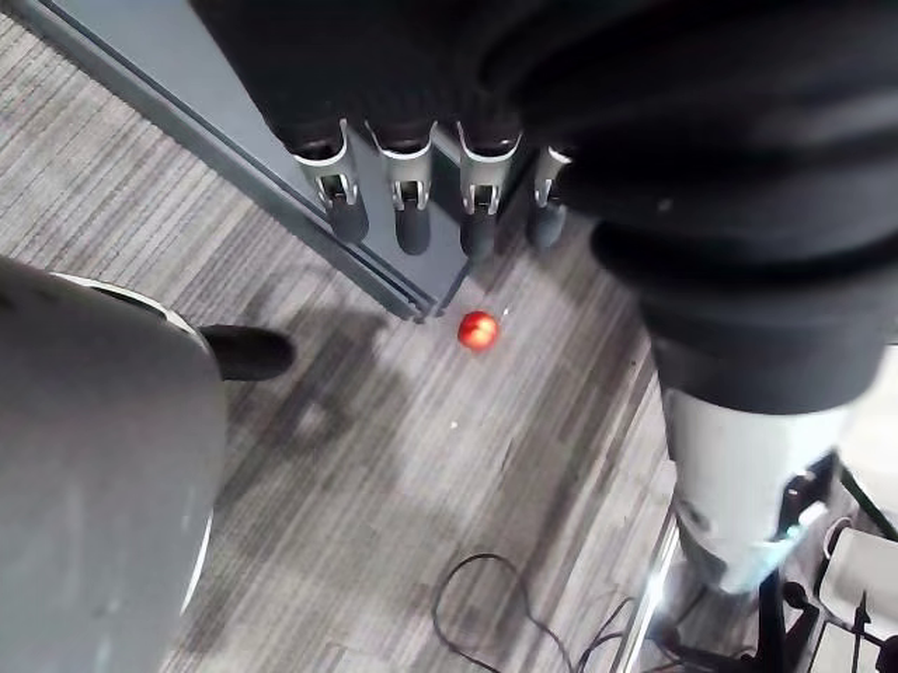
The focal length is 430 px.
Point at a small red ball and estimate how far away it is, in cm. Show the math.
Position in the image: (479, 330)
Endpoints: (469, 348), (487, 313)
Size in the image = √((487 − 469)² + (348 − 313)²) = 39 px
Real size ≈ 6.0 cm
Depth = focal length × real size / size in the image = 430 × 6.0 / 39 = 66.2 cm
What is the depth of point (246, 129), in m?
0.428
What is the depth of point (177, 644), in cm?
52.6
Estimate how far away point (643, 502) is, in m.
0.848
